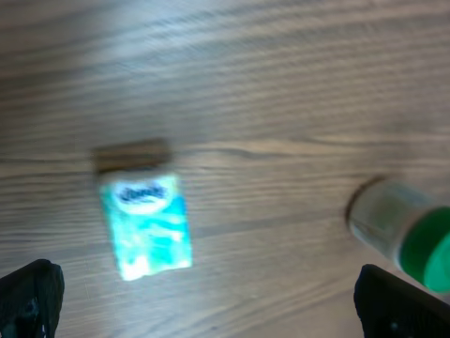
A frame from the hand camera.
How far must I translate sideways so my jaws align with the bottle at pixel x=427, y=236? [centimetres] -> right by 17.2cm
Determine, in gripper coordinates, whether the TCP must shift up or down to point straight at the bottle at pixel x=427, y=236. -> down
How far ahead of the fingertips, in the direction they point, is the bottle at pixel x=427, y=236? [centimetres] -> approx. 11.6cm
